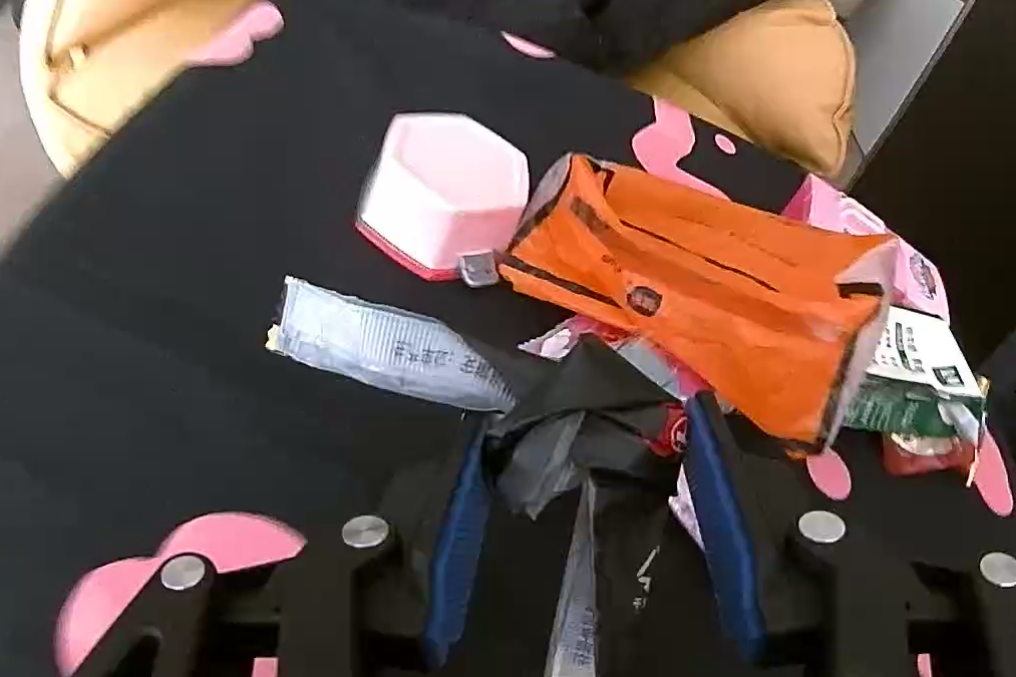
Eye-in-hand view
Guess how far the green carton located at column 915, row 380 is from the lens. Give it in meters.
0.245 m.
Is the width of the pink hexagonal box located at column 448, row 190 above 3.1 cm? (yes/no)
Yes.
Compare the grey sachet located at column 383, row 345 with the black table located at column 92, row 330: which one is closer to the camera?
The grey sachet.
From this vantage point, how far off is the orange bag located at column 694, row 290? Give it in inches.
7.9 in.
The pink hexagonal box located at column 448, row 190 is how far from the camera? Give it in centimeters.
21.9 cm.
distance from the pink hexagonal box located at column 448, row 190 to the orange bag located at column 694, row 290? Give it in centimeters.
9.4 cm.
